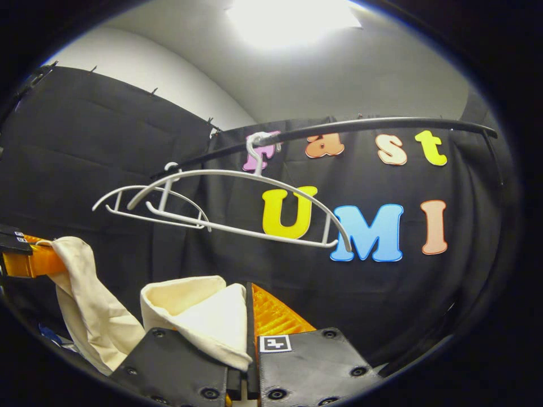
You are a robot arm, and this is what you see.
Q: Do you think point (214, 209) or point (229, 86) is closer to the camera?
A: point (214, 209)
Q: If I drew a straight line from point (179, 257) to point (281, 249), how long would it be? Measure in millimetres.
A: 609
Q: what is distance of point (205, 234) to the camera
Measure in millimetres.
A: 998
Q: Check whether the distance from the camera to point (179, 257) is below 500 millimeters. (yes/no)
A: no
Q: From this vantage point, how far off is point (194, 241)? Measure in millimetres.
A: 998
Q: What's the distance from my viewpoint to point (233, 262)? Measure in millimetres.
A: 903
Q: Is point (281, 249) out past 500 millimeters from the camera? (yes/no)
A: yes
